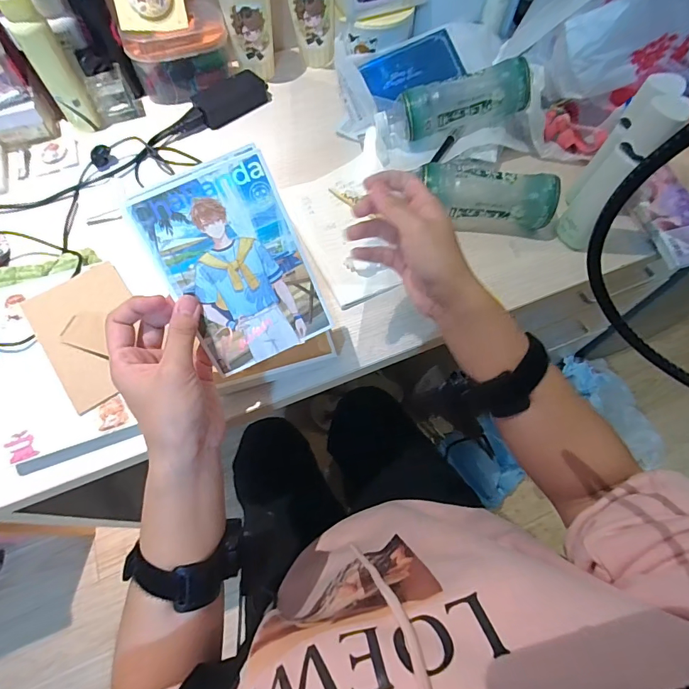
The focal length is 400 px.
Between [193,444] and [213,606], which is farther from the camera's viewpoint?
[213,606]

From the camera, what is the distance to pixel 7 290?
45.6 centimetres

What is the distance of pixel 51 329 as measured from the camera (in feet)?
1.39

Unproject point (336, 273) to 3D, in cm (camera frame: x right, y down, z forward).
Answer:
(-1.0, -8.7, 48.8)

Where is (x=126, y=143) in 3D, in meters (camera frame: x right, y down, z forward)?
(-0.317, -0.292, 0.578)

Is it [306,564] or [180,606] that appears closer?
[180,606]

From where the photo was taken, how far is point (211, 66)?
646 mm

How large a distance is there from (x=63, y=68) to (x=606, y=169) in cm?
69.5

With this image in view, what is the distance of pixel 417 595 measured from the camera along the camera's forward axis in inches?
9.45

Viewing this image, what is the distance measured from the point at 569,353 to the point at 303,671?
1.06 meters

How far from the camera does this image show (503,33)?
703 mm

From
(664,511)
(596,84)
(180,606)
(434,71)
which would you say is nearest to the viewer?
(664,511)

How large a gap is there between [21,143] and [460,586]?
0.78m

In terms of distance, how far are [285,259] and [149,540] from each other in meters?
0.23

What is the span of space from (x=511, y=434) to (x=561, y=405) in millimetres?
48

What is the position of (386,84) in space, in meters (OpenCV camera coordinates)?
(0.066, -0.405, 0.621)

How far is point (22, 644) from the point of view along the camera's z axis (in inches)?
39.59

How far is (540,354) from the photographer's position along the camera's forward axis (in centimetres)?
32.0

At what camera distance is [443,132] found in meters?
0.56

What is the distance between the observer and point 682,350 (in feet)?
4.62

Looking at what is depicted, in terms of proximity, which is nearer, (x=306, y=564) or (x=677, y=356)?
(x=306, y=564)

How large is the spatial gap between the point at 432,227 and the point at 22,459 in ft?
1.41

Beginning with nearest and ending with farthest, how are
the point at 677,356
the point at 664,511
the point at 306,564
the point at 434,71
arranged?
the point at 664,511, the point at 306,564, the point at 434,71, the point at 677,356
